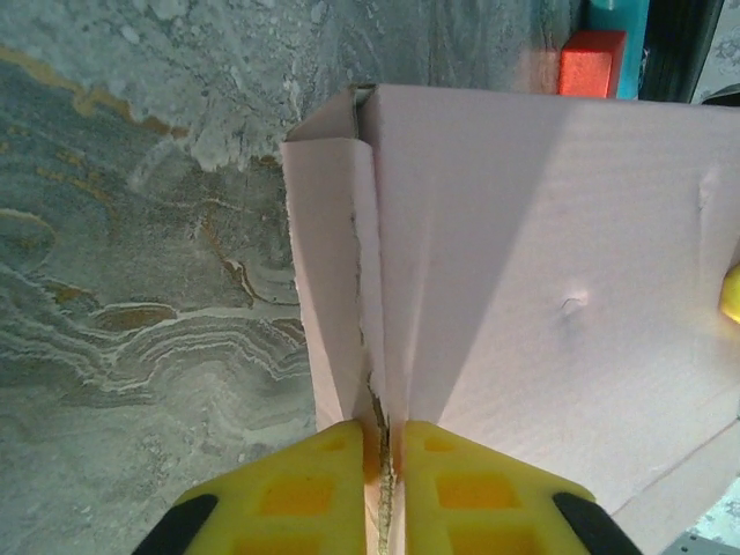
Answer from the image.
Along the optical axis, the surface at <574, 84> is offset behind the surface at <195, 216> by 19 centimetres.
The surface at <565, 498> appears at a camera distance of 6 centimetres.
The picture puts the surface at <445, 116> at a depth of 8 centimetres.
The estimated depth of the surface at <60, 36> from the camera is 7 centimetres.
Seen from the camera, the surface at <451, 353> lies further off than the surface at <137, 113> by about 2 centimetres.
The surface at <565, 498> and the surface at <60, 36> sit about 10 centimetres from each other.
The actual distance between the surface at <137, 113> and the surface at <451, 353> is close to 8 centimetres.
